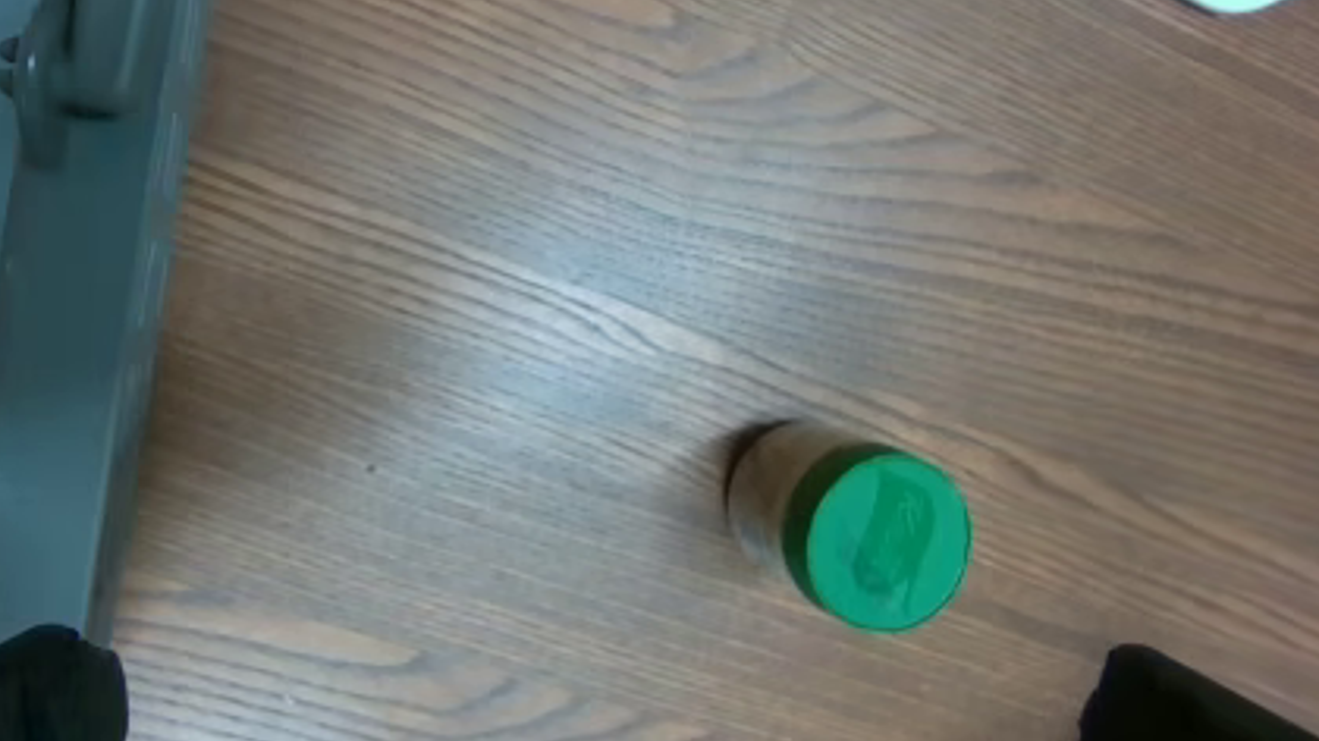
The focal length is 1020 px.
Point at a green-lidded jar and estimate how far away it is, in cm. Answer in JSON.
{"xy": [846, 510], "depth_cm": 36.0}
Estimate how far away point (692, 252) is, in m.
0.432
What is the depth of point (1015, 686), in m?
0.476
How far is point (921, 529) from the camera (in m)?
0.367
